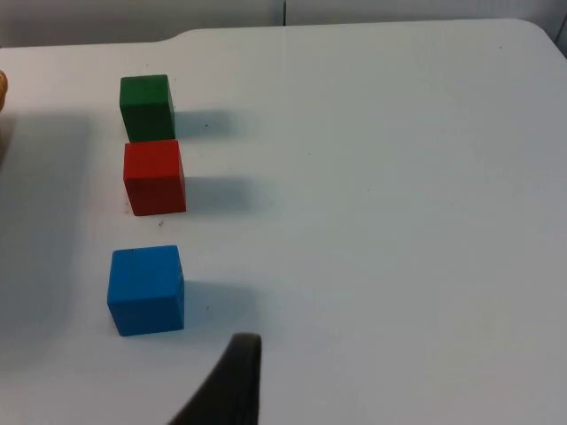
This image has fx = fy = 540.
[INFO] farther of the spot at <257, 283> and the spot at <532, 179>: the spot at <532, 179>
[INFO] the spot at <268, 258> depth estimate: 48.6 cm
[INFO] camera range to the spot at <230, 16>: 77.1 cm
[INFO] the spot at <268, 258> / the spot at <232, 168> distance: 12.6 cm
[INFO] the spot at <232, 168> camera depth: 56.5 cm
